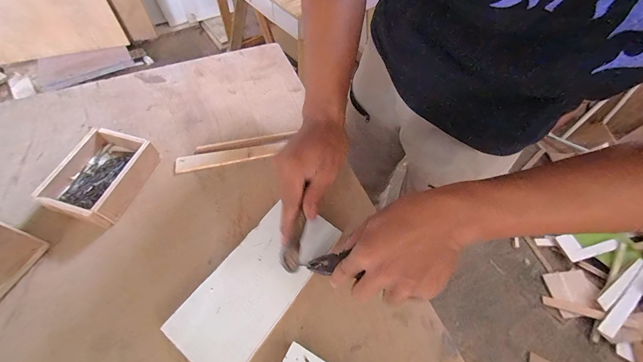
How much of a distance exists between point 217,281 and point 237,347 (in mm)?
79

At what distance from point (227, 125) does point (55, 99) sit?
33.4 cm

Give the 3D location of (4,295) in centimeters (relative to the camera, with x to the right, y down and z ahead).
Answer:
(-39.3, 14.2, 34.6)

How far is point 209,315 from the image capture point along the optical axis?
32.7 centimetres

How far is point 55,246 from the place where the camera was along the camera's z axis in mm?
378

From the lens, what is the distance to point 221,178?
1.456 feet

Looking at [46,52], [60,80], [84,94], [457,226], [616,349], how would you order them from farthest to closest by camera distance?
[46,52], [60,80], [616,349], [84,94], [457,226]

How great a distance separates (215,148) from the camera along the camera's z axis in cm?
46.5

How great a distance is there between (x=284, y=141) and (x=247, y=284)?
0.781 ft

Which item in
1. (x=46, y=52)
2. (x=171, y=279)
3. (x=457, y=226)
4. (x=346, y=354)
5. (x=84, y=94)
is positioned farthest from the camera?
(x=46, y=52)

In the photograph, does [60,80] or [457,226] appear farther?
[60,80]

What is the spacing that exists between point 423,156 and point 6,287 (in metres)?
0.622

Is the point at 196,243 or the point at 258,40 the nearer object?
the point at 196,243

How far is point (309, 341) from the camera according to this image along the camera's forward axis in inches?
13.09

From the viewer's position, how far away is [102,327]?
33.6 centimetres

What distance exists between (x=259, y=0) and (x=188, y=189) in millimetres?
979

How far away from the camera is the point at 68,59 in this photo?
1.629 m

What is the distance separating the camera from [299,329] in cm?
34.2

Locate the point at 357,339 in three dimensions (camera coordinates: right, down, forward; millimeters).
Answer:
(43, 191, 337)

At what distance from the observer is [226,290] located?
34.3 cm

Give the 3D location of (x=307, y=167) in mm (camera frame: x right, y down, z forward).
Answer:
(-16, -15, 321)

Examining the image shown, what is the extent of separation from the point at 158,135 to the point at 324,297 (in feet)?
1.258
